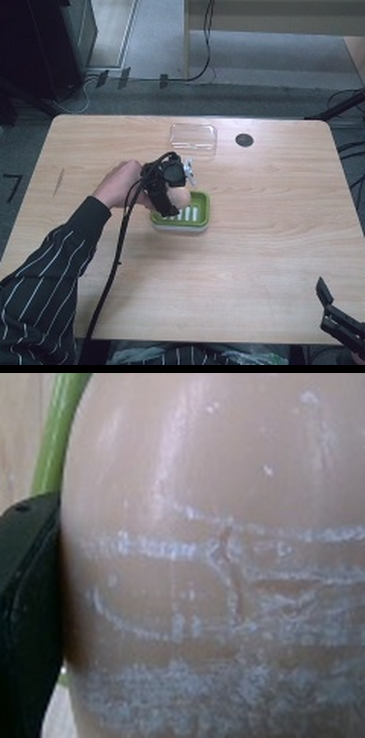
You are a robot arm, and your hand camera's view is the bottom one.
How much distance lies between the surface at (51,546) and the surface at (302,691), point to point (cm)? 3.8 centimetres.
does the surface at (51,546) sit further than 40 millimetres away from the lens Yes.
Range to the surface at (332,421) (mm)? 68 millimetres.
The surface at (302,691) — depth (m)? 0.071 metres.
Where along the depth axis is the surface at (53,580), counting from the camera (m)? 0.081 metres.
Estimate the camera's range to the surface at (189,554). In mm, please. 67 millimetres.
